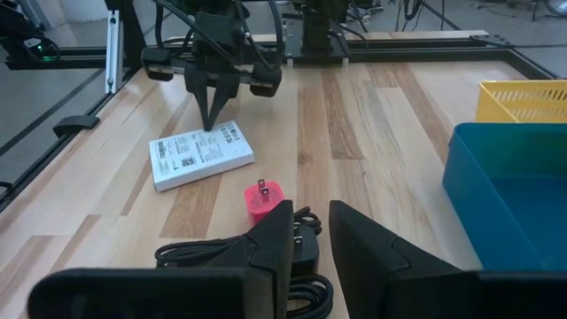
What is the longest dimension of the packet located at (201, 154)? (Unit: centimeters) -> It measures roughly 11.7 centimeters.
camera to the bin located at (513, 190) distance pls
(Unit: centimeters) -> The bin located at (513, 190) sits about 30.8 centimeters away.
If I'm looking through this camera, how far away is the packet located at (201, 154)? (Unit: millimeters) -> It's 350 millimeters away.
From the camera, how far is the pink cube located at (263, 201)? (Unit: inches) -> The depth is 10.2 inches.
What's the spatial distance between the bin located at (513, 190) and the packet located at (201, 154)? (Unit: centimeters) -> Somewhere around 35.2 centimeters.
